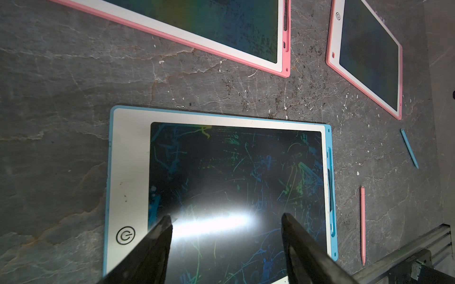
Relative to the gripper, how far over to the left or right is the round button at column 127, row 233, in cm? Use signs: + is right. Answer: -7.9
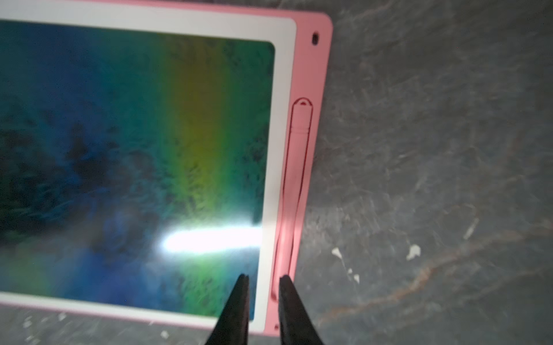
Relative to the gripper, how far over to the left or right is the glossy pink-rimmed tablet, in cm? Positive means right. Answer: -5.5
